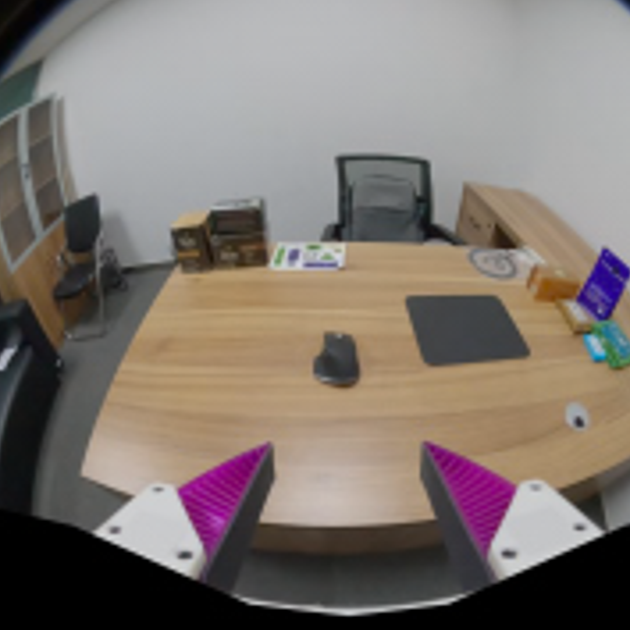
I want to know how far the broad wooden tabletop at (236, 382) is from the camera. roughly 21.5in
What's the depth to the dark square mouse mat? roughly 24.8in
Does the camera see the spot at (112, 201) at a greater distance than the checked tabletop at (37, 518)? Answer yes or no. The camera can't see the checked tabletop from here.
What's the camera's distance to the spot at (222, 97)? roughly 57.1in
